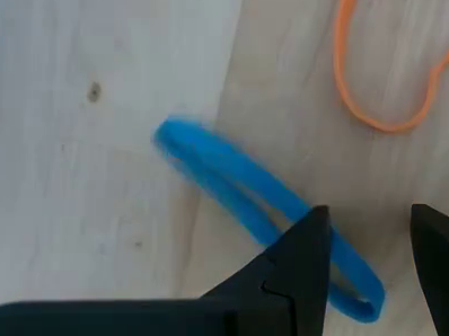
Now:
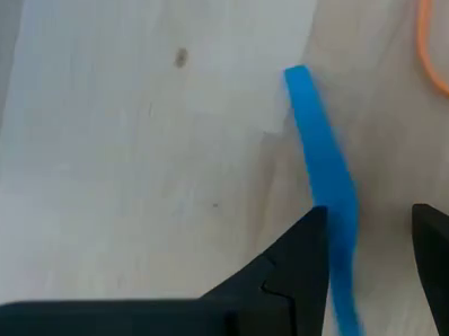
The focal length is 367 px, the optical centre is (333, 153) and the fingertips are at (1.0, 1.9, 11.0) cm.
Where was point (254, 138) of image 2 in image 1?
[175, 177]
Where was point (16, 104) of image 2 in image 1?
out of view
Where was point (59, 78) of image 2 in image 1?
out of view
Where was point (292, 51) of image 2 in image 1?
[210, 89]
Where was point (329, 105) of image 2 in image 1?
[251, 140]
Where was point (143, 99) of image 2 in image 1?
[52, 138]
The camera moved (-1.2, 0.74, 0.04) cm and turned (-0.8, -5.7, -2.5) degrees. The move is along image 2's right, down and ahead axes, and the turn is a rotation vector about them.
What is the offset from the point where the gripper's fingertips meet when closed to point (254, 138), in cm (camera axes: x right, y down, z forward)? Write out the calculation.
Match in image 1: (175, 177)
Lens distortion: small
Corrected for the turn = (175, 177) rotated by (0.8, 5.7, 2.5) degrees = (216, 165)
Shift in x = 216 - 254 = -38 px
Pixels from centre = 216 - 333 = -117 px
Depth = (focal length * move right - pixels from centre * move ahead) / shift = (367 * (-1.2) - (-117) * 0.04) / (-38) = (-440.4 - (-4.68)) / (-38) = -435.72 / (-38) = 11.5 cm
Right of the camera = (x - centre x) * depth / focal length = (254 - 333) * 11.5 / 367 = -2.5 cm
Down from the camera = (y - centre y) * depth / focal length = (138 - 153) * 11.5 / 367 = -0.5 cm
Offset = (right, down, depth) - fingertips = (-2.5, -0.5, 11.5) - (1.0, 1.9, 11.0) = (-3.5, -2.4, 0.5) cm
Would the fingertips close on that exact spot? no
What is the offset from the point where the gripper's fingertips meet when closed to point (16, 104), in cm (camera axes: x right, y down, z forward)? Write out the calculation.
Match in image 1: out of view, so can't triangulate
Depth by eye ~ 11.9 cm
Right of the camera ~ -10.5 cm
Down from the camera ~ -1.6 cm
Offset = (right, down, depth) - fingertips = (-10.5, -1.6, 11.9) - (1.0, 1.9, 11.0) = (-11.5, -3.5, 0.9) cm
Would the fingertips close on that exact spot? no
